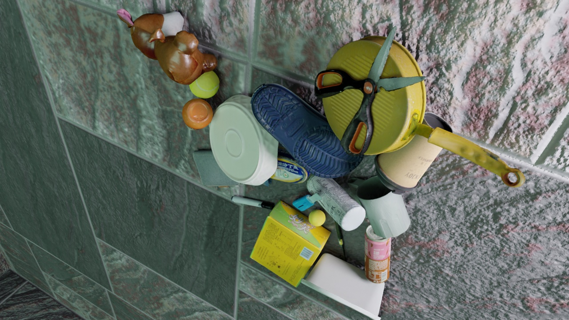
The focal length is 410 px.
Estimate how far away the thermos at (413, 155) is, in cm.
72.7
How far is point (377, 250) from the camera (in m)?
0.907
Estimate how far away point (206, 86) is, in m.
0.856
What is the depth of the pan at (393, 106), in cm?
64.9
